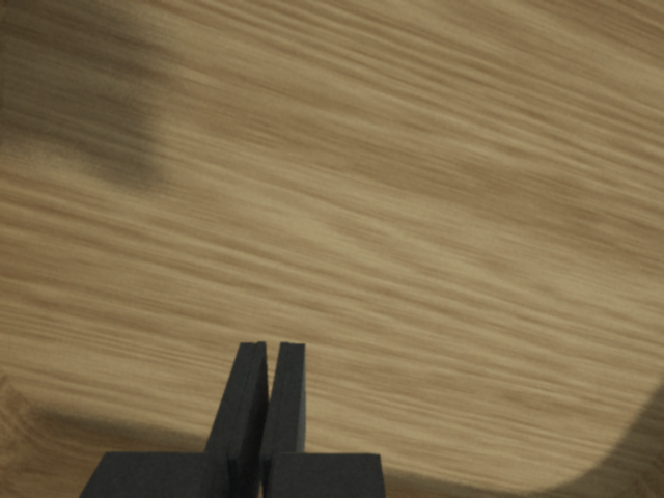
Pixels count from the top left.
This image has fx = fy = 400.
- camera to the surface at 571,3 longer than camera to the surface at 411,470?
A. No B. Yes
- A.
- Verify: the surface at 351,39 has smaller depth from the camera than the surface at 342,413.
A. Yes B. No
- A.
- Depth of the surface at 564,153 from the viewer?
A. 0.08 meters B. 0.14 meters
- B.
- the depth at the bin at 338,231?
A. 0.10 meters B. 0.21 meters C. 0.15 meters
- C.
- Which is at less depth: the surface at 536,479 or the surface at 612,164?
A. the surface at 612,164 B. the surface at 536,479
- A.
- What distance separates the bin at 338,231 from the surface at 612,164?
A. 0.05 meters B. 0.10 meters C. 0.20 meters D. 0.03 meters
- B.
